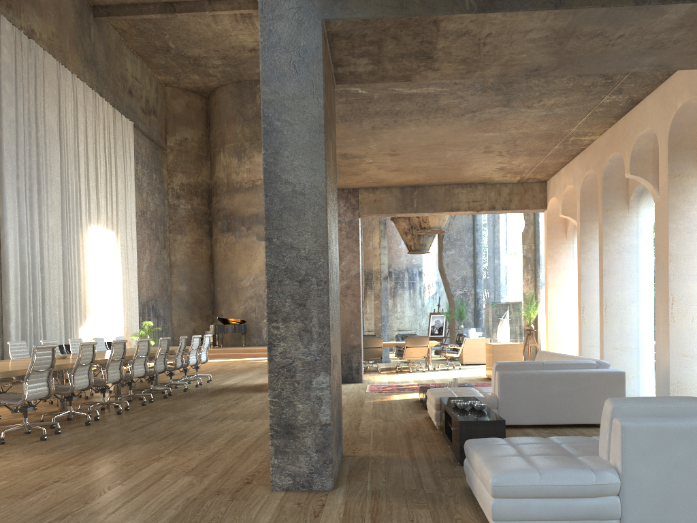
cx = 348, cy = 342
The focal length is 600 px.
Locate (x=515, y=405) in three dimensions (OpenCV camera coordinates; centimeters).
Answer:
(180, 68, 644)

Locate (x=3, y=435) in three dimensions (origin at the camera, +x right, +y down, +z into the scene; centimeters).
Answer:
(-358, 96, 620)

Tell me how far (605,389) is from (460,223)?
12.4 metres

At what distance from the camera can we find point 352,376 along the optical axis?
11.9 meters

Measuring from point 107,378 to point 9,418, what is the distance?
4.60 ft

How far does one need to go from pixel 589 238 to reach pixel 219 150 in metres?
20.0

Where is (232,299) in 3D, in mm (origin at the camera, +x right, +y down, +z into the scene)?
(-5017, -1834, 25860)

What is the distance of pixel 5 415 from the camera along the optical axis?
8.42 metres

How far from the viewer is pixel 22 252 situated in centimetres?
1479

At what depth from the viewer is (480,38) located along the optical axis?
14.5 ft

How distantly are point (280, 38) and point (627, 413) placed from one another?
3.31 meters

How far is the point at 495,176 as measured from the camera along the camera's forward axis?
11051mm

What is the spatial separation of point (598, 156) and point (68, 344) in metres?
13.1

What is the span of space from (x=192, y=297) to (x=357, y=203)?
1623 centimetres

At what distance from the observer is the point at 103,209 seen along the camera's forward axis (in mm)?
19279

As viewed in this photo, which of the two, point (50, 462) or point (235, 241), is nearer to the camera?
point (50, 462)

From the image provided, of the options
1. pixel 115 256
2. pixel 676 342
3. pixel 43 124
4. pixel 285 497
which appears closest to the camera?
pixel 285 497

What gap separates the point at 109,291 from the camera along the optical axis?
772 inches

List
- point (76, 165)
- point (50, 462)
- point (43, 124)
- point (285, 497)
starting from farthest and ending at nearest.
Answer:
1. point (76, 165)
2. point (43, 124)
3. point (50, 462)
4. point (285, 497)

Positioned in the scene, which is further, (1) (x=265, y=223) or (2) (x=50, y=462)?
(2) (x=50, y=462)

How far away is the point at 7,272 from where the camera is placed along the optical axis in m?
14.2

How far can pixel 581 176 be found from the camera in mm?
9628

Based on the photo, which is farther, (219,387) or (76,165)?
(76,165)
